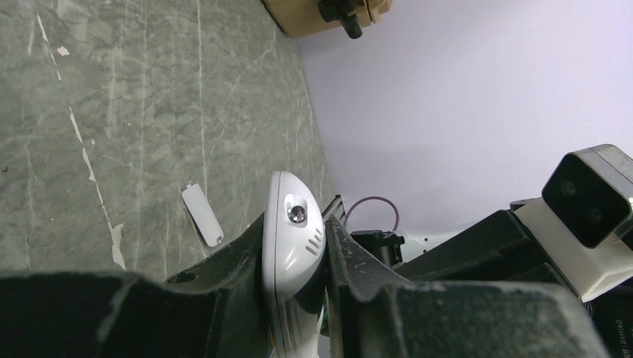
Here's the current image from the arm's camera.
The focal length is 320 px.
<question>How far off is the spot at pixel (497,169) from whoever took this picture? I need it in cm. A rough figure will do. Just the number.</question>
<answer>72</answer>
<question>How far off is the spot at pixel (128,120) from whoever took this picture? I need it in cm. A rough figure will do. Just the number.</question>
<answer>25</answer>
<question>How far off is the spot at pixel (622,198) from whoever took this picture? I need it in cm. A rough figure will do. Just the number.</question>
<answer>15</answer>
<question>How far off is the spot at pixel (231,326) from whoever took this picture? I need it in cm. A rough figure will do. Just the number.</question>
<answer>7</answer>
